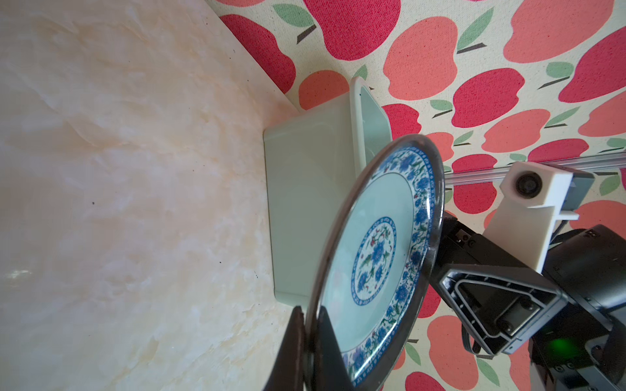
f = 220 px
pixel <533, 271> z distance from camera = 0.163 m
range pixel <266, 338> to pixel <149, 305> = 0.207 m
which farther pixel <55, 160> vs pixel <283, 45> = pixel <283, 45>
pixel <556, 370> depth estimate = 0.208 m
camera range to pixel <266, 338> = 0.370 m
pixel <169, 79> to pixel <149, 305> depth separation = 0.041 m
